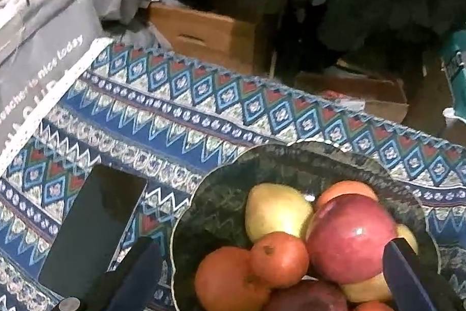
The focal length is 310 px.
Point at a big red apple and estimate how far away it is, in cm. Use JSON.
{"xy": [350, 239], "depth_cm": 20.9}
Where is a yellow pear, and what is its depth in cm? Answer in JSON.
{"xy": [276, 208], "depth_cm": 27.3}
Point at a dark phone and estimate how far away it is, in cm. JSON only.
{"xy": [92, 234], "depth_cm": 28.0}
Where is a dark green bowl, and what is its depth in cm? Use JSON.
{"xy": [222, 178], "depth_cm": 31.3}
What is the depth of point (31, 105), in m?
0.355
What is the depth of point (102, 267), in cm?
26.3
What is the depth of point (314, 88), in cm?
78.4
